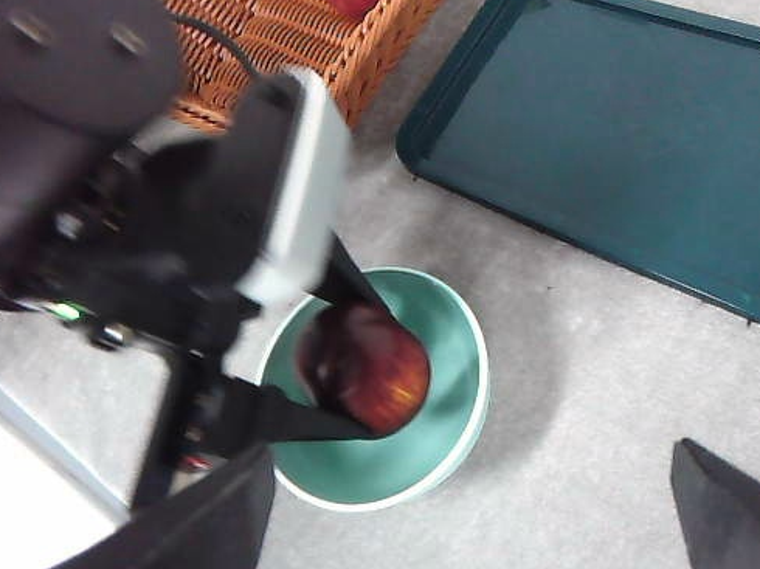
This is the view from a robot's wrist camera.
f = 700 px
- If the gripper moves left in the camera's view, relative to the red apple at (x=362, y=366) is it heading away from it or toward it?
- Toward it
- Could a small leftward step, from the camera's view, help line the gripper up with the red apple?
- Yes
